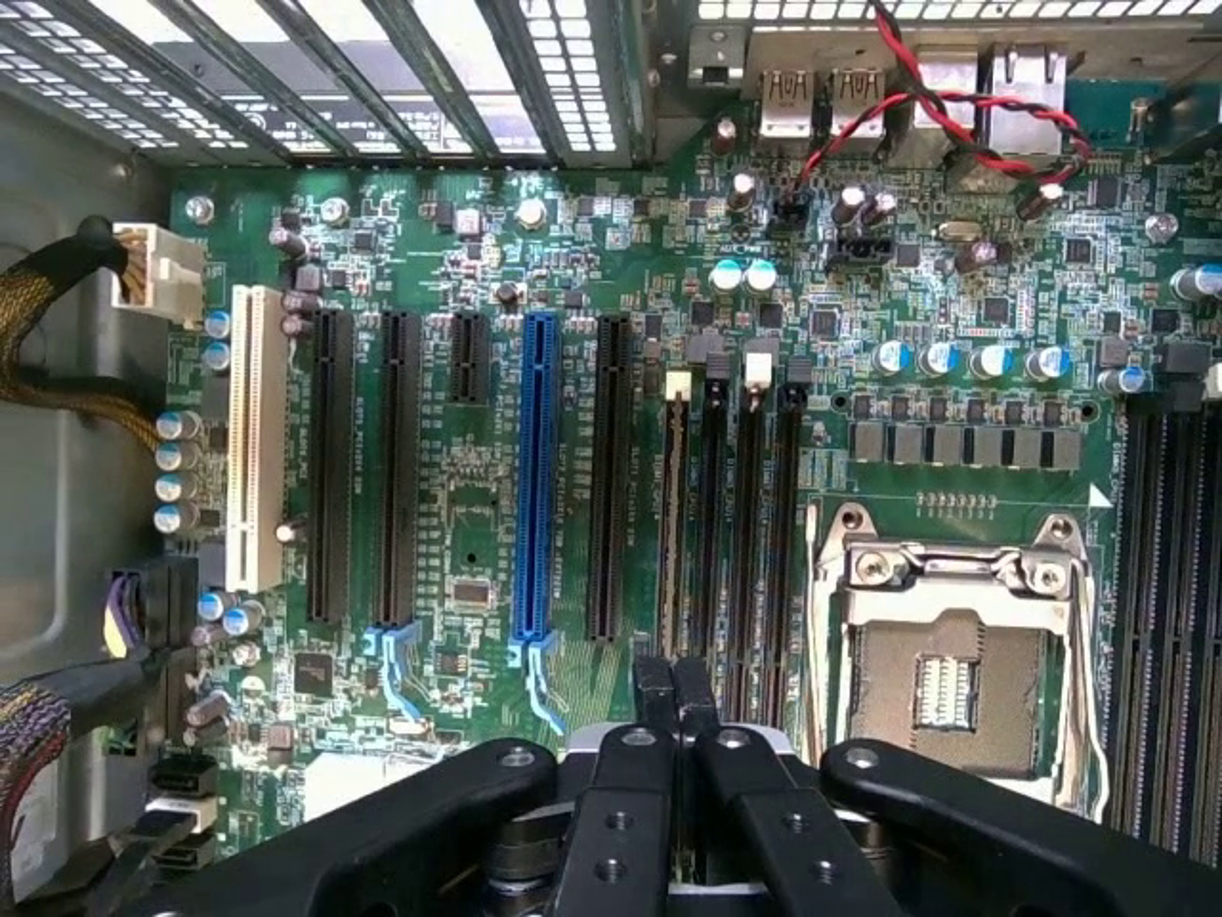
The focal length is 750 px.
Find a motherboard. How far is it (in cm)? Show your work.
Pixel: (541, 428)
Endpoints: (159, 487), (1125, 449)
Size in the image = √((1125 - 159)² + (487 - 449)²) = 967 px
Actual size ≈ 27.2 cm
Depth = focal length × actual size / size in the image = 750 × 27.2 / 967 = 21.1 cm
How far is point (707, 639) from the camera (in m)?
0.211
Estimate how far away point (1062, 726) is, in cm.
20.0
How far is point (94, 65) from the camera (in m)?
0.163
